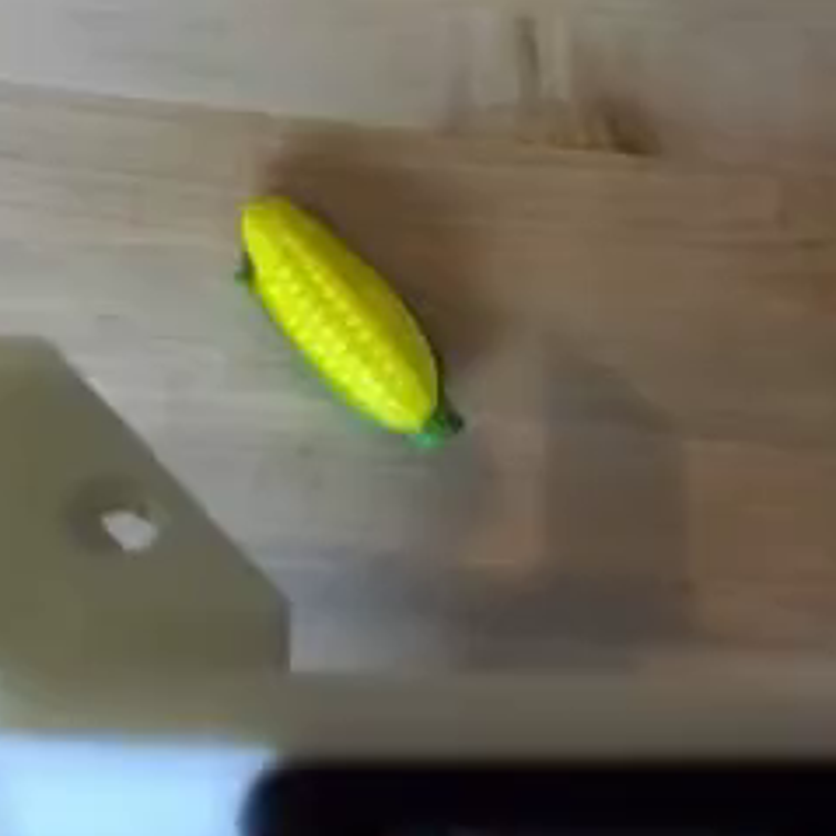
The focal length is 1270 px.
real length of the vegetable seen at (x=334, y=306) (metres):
0.094
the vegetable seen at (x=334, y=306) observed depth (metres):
0.376
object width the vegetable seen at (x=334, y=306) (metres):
0.031
